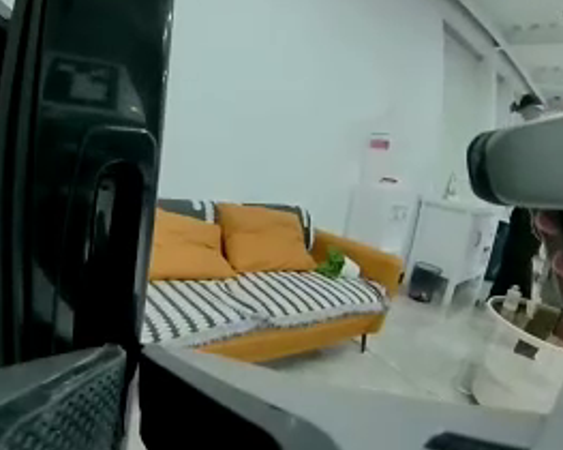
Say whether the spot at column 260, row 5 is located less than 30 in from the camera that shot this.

No

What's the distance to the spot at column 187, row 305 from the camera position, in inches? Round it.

The spot at column 187, row 305 sits about 43 in away.

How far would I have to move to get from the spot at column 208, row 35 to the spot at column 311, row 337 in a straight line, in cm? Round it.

Somewhere around 145 cm.

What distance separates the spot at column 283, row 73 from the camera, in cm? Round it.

About 177 cm.

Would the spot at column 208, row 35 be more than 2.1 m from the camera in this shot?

No

